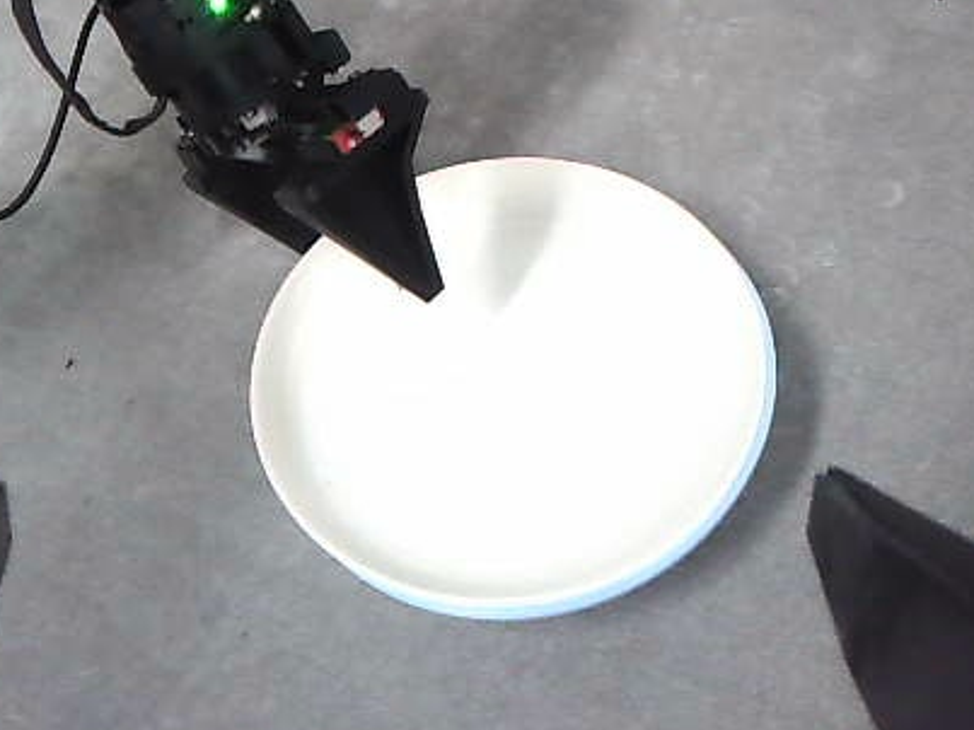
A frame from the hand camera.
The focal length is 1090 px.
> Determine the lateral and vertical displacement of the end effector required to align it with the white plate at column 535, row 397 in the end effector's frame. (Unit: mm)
Right 52mm; down 150mm
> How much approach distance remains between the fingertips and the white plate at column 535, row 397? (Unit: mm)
Around 293mm
